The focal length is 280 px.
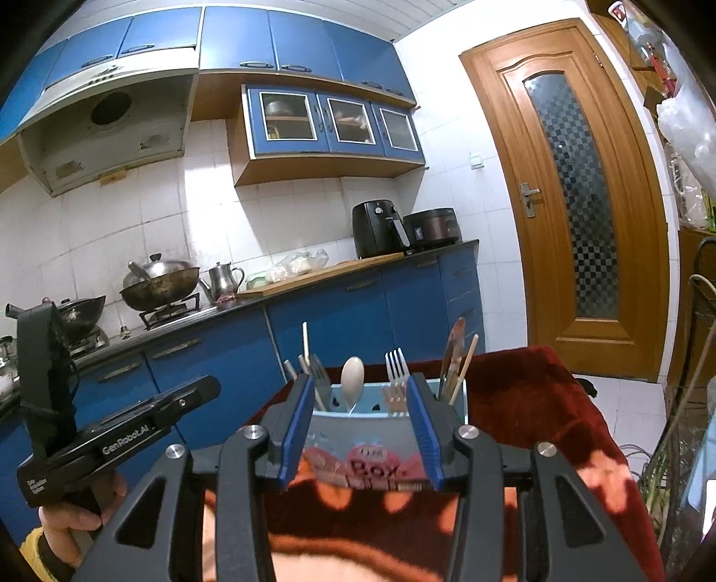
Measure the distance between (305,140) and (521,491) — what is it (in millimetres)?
1273

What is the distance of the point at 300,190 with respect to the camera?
134.5 centimetres

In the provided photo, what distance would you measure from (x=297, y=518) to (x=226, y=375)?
56.0 cm

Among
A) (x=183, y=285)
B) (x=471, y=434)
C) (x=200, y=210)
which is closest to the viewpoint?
(x=471, y=434)

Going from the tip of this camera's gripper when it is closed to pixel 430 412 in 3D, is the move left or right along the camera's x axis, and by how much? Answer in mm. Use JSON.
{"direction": "right", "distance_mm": 25}

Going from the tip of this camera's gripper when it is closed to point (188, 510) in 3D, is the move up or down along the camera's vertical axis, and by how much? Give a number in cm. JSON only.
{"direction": "down", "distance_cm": 1.8}

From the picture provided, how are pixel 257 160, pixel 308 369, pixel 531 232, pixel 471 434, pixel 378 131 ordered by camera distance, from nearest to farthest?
pixel 471 434 < pixel 308 369 < pixel 257 160 < pixel 531 232 < pixel 378 131

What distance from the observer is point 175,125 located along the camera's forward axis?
72.4 cm

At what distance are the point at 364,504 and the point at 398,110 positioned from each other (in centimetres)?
184.5

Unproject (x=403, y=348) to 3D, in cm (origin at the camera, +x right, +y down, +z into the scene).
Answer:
(18.8, 15.9, 113.3)

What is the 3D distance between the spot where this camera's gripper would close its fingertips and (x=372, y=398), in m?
0.191

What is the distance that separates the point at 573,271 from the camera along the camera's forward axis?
104.8cm

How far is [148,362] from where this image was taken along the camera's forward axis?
1.834 ft

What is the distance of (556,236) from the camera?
107.1 centimetres

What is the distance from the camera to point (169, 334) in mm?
591

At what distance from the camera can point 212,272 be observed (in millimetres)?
1030

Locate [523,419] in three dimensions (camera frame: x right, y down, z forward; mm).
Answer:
(220, 145, 299)

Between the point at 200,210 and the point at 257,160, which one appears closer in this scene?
the point at 257,160

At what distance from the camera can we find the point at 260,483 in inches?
2.41

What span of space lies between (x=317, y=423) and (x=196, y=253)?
1.100 meters

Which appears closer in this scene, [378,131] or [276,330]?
[276,330]

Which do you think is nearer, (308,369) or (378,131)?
(308,369)

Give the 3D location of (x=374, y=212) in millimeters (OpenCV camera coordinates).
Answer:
(74, -470, 1252)

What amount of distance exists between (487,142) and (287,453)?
5.336 feet

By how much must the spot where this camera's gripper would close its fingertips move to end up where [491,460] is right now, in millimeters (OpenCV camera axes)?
(37, 7, -65)

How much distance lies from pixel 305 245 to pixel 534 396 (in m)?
1.270

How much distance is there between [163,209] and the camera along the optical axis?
36.73 inches
